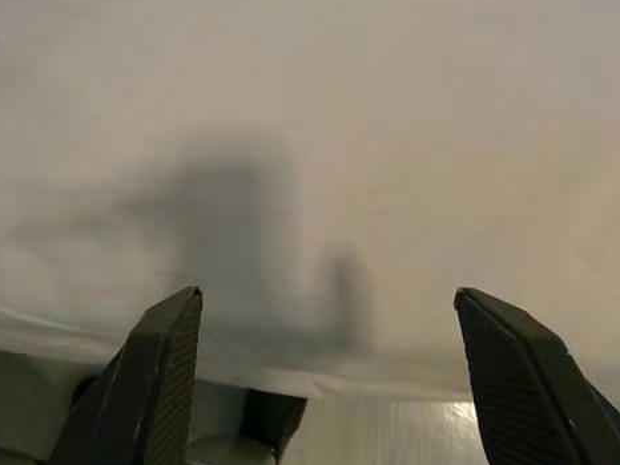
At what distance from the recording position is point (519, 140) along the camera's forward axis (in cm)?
19.4

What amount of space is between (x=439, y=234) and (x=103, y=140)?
0.443ft

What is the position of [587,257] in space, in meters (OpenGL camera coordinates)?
(0.092, -0.008, -0.184)

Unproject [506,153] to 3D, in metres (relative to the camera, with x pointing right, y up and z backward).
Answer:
(0.069, 0.028, -0.193)

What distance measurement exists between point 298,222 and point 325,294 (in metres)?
0.026

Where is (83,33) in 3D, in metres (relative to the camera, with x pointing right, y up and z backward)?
(-0.096, 0.084, -0.224)

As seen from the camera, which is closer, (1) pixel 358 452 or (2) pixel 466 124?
(2) pixel 466 124

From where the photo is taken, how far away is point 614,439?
0.071m

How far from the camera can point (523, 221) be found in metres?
0.188

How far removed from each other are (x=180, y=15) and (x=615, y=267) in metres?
0.188

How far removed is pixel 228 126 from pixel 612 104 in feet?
0.451

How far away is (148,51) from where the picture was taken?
0.718 ft

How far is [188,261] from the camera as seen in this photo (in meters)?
0.196

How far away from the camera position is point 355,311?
183mm

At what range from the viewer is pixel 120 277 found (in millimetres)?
196

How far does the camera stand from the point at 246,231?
19.5cm

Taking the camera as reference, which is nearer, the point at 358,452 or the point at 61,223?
the point at 61,223

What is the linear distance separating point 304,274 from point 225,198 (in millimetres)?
43

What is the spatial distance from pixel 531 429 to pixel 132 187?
169mm

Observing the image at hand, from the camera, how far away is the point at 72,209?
207mm
